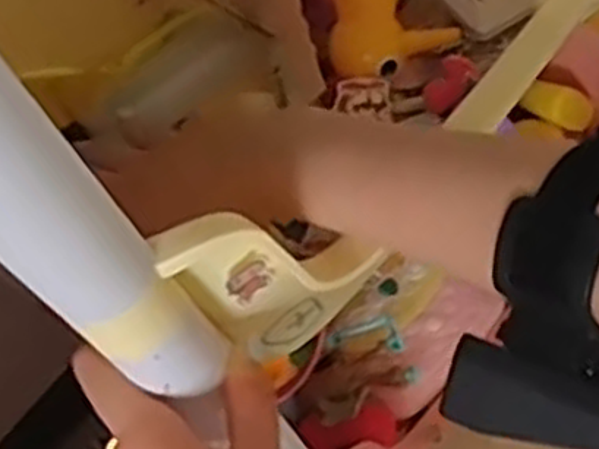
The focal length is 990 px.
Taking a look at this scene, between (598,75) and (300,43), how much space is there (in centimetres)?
25.7

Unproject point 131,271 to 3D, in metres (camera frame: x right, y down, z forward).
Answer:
(-0.048, 0.013, 0.303)

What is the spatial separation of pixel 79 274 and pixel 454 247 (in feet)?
0.414

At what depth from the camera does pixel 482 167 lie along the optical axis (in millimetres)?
330

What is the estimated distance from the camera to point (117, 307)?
12.25 inches

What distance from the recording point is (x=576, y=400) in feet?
1.043

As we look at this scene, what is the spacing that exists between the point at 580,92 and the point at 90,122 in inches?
13.51

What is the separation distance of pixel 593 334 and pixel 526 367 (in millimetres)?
26

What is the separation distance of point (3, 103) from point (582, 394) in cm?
19.7

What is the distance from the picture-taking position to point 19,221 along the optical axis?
10.48 inches

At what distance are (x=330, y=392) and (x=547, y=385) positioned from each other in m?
0.331

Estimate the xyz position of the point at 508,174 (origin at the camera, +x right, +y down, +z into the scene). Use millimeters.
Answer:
(70, -17, 325)

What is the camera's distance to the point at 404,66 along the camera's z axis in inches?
21.53

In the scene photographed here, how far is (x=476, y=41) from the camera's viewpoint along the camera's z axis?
540mm

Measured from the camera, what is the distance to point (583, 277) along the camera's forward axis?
0.300 meters

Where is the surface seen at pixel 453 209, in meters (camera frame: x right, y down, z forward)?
(0.053, -0.005, 0.339)

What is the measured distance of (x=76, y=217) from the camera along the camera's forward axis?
27.6 centimetres

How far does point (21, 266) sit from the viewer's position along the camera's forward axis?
0.281 metres
